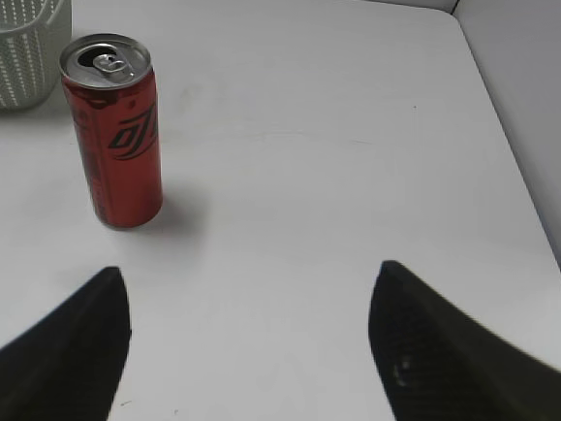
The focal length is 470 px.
sideways alignment to the can at pixel column 108, row 74	3 inches to the left
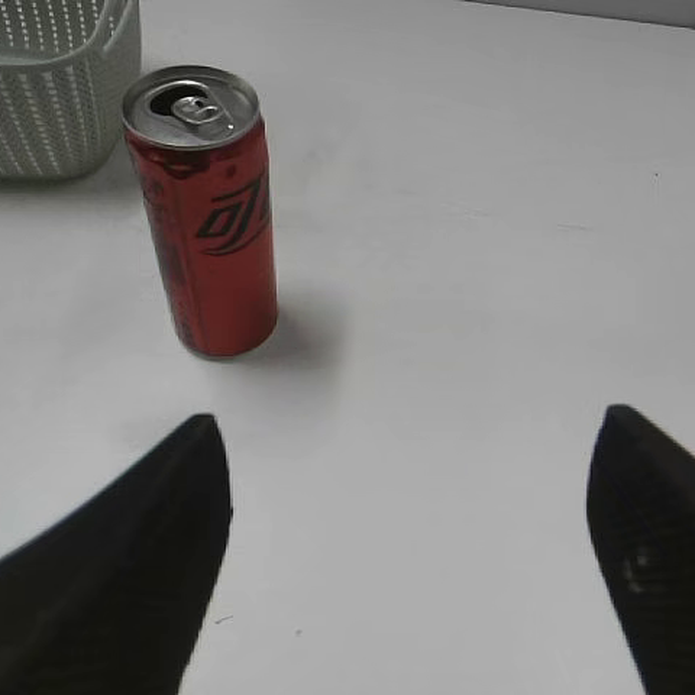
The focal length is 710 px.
sideways alignment to the can at pixel column 191, row 116	3 inches to the left
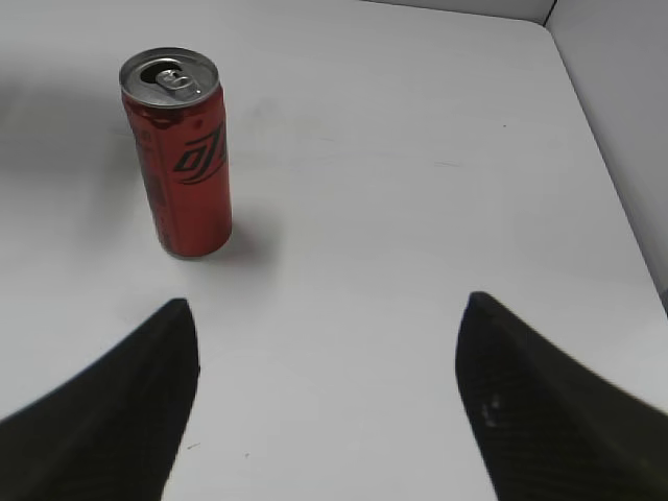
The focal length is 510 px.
sideways alignment to the can at pixel column 170, row 84	3 inches to the left
